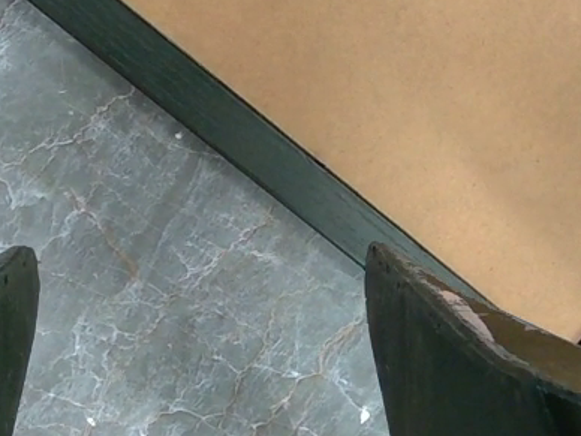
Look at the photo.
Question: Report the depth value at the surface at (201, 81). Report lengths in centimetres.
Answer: about 23.3 centimetres

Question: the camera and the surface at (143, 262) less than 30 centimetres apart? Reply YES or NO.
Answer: YES

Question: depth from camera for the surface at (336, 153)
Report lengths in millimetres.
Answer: about 247 millimetres

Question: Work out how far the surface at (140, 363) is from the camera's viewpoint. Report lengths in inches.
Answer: about 9.7 inches

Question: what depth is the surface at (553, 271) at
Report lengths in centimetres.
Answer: about 26.7 centimetres

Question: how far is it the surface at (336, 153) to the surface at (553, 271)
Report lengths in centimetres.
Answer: about 9.8 centimetres

